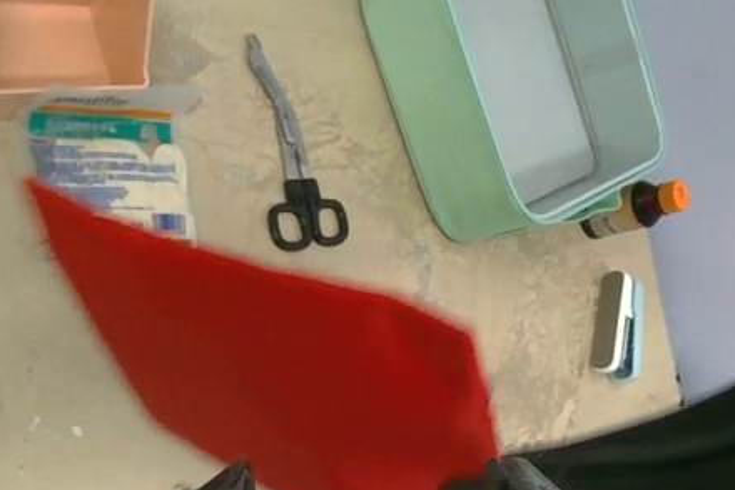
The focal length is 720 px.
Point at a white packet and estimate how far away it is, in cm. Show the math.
Position in the image: (102, 136)
Endpoints: (33, 160), (186, 163)
Span in pixels = √((186 − 33)² + (163 − 160)²) = 153 px
Real span ≈ 8.3 cm
Depth = focal length × real span ÷ span in pixels = 720 × 8.3 ÷ 153 = 39.1 cm
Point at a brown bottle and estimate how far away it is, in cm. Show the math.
Position in the image: (648, 199)
Endpoints: (584, 233), (685, 183)
Span in pixels = √((685 − 584)² + (233 − 183)²) = 113 px
Real span ≈ 10.5 cm
Depth = focal length × real span ÷ span in pixels = 720 × 10.5 ÷ 113 = 66.9 cm
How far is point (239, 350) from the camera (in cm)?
22.1
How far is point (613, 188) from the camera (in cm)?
60.5
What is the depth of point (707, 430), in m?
0.18
